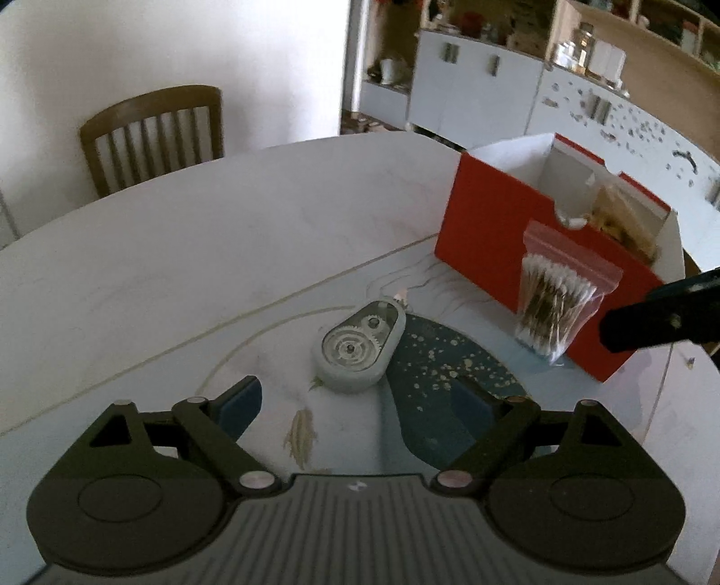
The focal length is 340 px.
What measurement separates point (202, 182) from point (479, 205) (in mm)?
325

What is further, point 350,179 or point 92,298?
point 350,179

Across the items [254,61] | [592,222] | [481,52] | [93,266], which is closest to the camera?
[93,266]

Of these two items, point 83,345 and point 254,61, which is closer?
point 83,345

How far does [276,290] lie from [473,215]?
171mm

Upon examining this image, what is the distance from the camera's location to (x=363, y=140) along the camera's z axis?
50.8cm

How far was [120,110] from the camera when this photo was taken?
65.8 centimetres

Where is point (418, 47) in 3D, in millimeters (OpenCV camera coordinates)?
(456, -1812, 1878)

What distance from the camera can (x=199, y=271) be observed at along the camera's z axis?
0.27 metres

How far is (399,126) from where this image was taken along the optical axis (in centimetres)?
242.1

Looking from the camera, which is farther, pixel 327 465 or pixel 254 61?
pixel 254 61

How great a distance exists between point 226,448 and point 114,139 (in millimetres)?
1063

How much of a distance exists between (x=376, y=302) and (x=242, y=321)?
10.0 centimetres

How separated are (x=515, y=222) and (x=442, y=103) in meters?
2.25

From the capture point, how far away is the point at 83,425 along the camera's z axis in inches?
6.39

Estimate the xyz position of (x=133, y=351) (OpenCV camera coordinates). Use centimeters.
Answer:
(-16.3, 3.7, 20.9)

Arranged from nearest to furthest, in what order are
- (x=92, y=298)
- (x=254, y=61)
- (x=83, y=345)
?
(x=83, y=345), (x=92, y=298), (x=254, y=61)

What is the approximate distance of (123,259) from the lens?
273 mm

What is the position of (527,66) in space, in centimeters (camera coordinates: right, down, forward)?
(97.9, -133.5, 138.4)

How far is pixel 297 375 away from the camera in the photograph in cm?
21.5

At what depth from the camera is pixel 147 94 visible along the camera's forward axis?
0.68 metres

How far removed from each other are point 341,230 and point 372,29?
2.84 metres

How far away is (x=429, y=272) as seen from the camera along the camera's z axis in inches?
11.64
